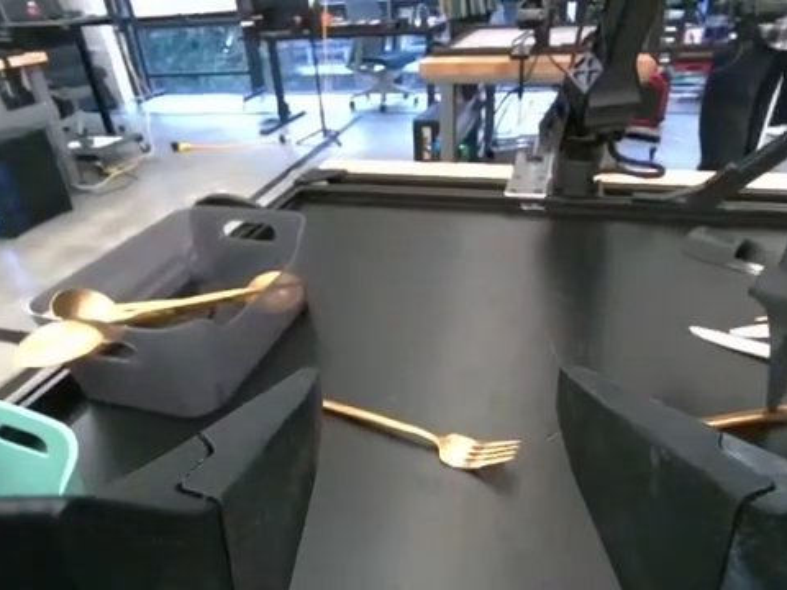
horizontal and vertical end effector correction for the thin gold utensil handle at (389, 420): 1.3 cm to the left, 14.1 cm down
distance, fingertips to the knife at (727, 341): 39.2 cm
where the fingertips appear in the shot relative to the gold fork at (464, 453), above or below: above
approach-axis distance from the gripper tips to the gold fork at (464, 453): 18.1 cm
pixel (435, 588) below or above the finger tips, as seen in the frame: below
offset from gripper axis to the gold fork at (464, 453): 3.4 cm to the right, 14.7 cm down
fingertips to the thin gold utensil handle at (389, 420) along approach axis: 21.0 cm
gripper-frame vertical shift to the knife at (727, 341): 11.5 cm down
